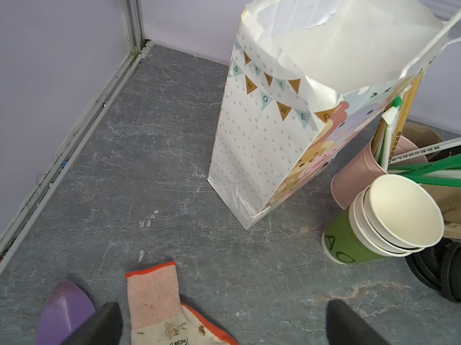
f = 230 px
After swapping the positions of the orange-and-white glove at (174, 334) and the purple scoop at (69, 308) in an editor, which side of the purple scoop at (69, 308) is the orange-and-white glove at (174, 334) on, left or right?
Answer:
left
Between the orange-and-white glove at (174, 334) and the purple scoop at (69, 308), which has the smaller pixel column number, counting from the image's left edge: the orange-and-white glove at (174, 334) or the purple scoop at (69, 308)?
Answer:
the purple scoop
